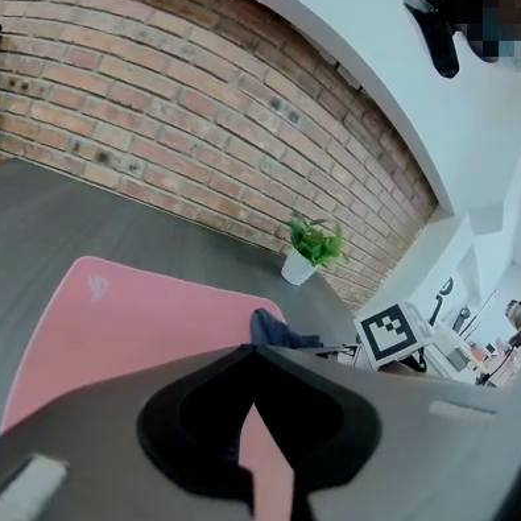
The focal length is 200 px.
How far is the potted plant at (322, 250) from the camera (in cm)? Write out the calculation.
Physical span ≈ 15.0 cm
Edge pixels: (292, 247), (343, 253)
Span in pixels = sqrt((343 - 292)^2 + (253 - 247)^2) = 51 px
Distance from the camera = focal length * physical span / span in pixels = 200 * 15.0 / 51 = 58.8 cm
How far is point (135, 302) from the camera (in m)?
0.259
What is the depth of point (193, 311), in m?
0.307
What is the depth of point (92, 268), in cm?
26.1
